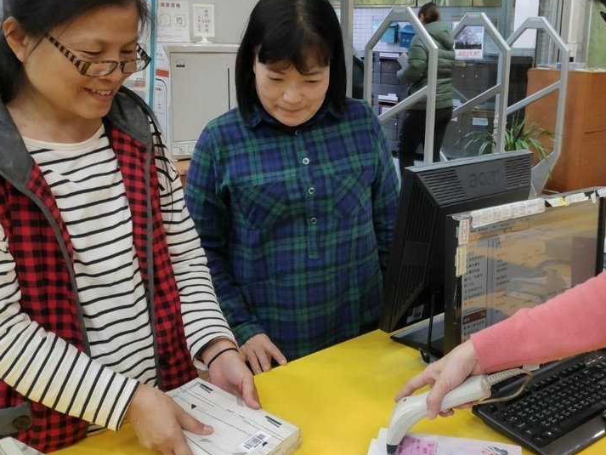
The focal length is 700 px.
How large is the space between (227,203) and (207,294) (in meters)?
0.36

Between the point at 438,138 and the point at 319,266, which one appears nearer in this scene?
the point at 319,266

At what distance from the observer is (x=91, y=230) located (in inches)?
45.6

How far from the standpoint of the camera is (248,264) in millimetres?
1649

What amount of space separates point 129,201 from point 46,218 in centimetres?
16

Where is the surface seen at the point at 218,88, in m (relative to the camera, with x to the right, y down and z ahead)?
(-0.41, -0.67, 3.47)

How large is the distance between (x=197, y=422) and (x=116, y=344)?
0.22 meters

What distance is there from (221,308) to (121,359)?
15.9 inches

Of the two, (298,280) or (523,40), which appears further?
(523,40)

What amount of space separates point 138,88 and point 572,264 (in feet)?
7.45

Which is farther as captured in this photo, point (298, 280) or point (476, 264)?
point (298, 280)

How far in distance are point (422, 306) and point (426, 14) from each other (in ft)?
11.6

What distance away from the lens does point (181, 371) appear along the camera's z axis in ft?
4.43

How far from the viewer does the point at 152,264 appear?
49.2 inches

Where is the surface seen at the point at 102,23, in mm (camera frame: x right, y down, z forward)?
(-296, -304, 1078)

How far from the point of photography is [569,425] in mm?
1101

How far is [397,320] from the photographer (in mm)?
1405

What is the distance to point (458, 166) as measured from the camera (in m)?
1.36

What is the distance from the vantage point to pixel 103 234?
1167mm

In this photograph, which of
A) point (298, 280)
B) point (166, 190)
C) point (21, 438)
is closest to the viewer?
point (21, 438)

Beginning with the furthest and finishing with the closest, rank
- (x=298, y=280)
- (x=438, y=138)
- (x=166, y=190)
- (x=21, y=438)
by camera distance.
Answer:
(x=438, y=138), (x=298, y=280), (x=166, y=190), (x=21, y=438)

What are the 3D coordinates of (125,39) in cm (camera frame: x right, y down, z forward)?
(-27, -29, 112)

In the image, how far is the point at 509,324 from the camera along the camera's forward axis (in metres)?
1.03
